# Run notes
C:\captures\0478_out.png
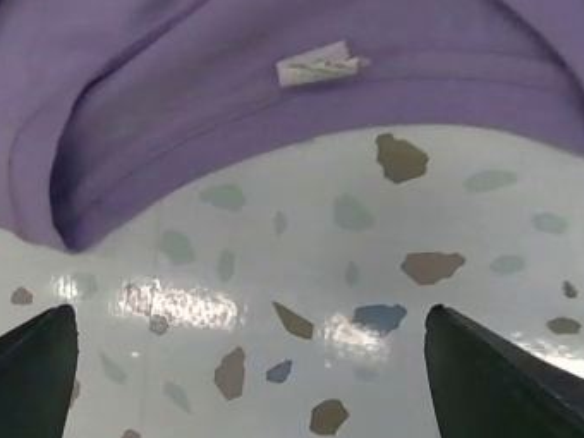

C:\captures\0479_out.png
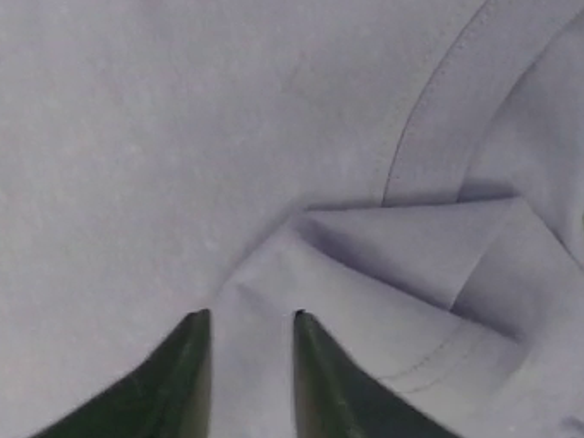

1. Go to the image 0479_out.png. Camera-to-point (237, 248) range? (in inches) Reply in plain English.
Estimated at 8.2 inches.
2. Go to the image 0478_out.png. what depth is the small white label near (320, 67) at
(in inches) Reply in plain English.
9.3 inches, roughly.
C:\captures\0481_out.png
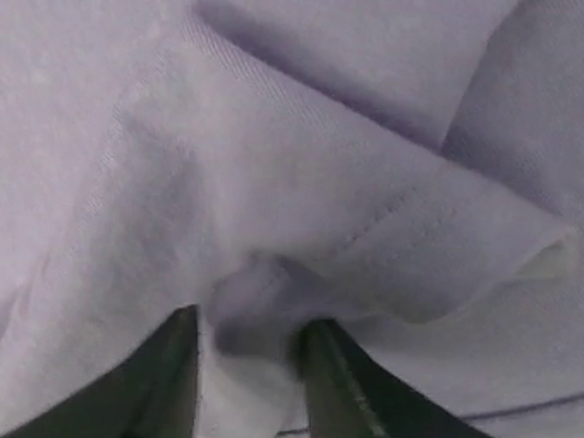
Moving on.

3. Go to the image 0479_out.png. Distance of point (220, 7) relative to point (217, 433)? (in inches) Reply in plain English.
I'd say 5.7 inches.
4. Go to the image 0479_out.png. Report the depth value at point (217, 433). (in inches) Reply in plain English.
Around 9.3 inches.
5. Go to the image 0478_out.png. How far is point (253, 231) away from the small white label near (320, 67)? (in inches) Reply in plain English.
It's about 2.4 inches.
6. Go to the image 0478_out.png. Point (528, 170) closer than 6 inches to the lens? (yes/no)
No
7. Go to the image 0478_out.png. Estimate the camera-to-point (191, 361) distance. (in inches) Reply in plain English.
It's roughly 10.1 inches from the lens.
